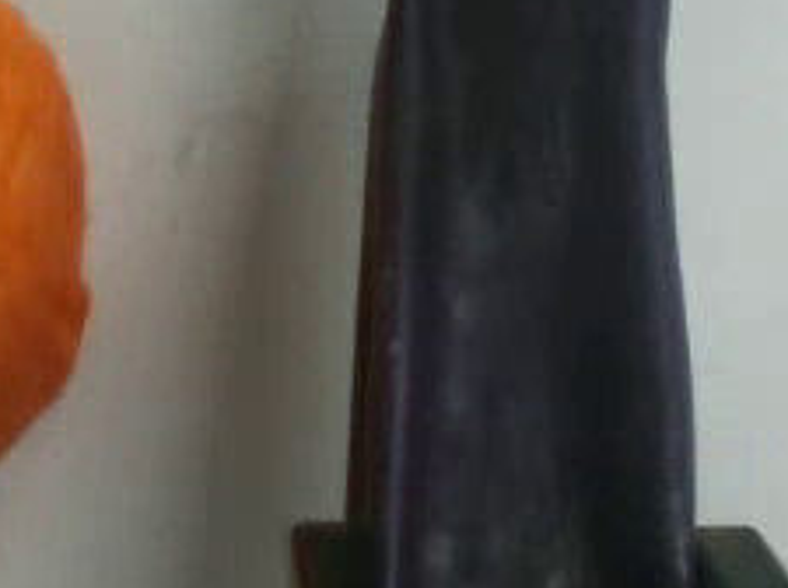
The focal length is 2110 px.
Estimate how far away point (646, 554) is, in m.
0.175
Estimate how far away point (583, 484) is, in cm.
17.8
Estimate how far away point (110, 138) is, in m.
0.281
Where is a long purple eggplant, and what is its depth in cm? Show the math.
Pixel: (523, 369)
Edges: (370, 204), (671, 192)
Apparent span = sqrt((671 - 370)^2 + (204 - 192)^2) = 301 px
Actual span: about 2.7 cm
Depth = focal length * actual span / apparent span = 2110 * 2.7 / 301 = 18.9 cm
